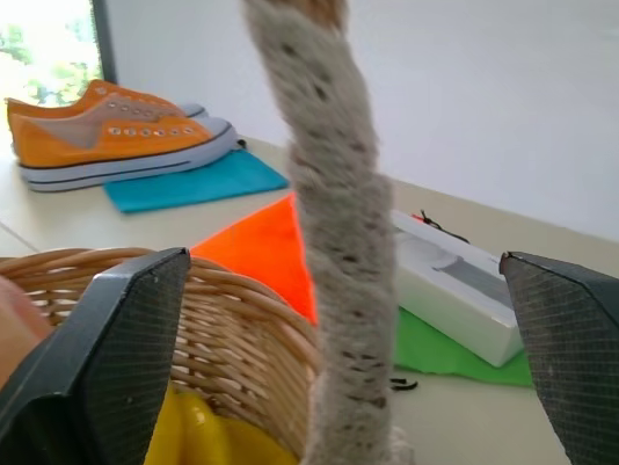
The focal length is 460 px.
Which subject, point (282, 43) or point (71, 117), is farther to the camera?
point (71, 117)

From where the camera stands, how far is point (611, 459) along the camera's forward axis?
0.215 ft

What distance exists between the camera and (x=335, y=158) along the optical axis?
0.07 metres

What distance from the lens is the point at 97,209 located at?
1.700 ft

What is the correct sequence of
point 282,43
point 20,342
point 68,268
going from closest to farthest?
point 282,43 → point 20,342 → point 68,268

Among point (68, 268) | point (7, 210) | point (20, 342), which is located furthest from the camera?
point (7, 210)

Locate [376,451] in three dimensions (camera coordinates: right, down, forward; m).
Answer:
(0.014, 0.046, 0.094)

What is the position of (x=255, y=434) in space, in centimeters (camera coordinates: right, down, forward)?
(-2.4, 8.9, 19.9)

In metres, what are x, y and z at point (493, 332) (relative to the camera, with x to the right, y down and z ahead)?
(0.116, 0.063, 0.290)

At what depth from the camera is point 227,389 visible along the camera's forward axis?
0.691ft

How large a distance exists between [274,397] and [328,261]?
0.440 ft

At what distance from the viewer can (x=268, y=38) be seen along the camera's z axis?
2.68 inches

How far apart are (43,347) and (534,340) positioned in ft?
0.28

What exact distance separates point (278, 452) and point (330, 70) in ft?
0.57

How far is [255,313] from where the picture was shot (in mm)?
189

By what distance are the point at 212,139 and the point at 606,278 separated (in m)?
0.60

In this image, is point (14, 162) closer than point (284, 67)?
No

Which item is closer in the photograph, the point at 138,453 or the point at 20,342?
the point at 138,453

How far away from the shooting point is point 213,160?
640 mm

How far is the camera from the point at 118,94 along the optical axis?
0.65 metres

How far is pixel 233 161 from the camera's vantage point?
0.65 m

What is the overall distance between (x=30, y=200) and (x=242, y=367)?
47.4cm

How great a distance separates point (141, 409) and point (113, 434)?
10mm
